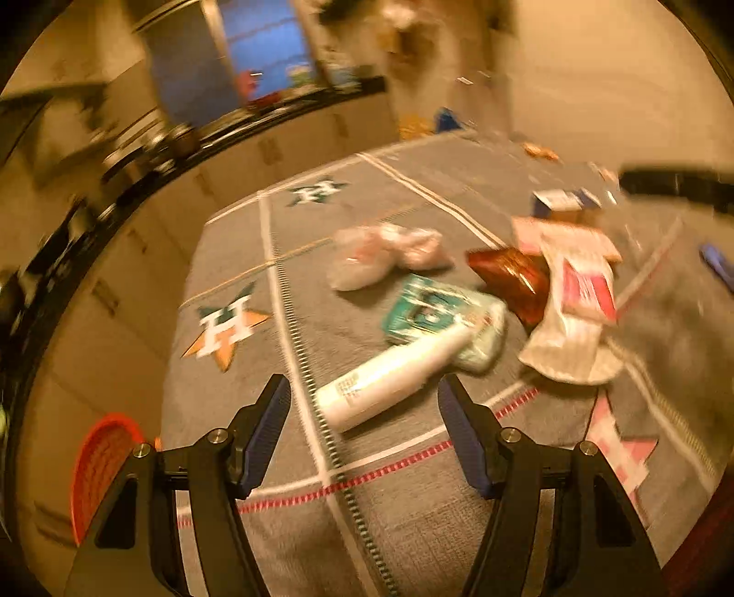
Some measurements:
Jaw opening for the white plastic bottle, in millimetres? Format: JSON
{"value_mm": 29}
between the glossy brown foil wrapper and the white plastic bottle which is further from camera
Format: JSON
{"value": "glossy brown foil wrapper"}
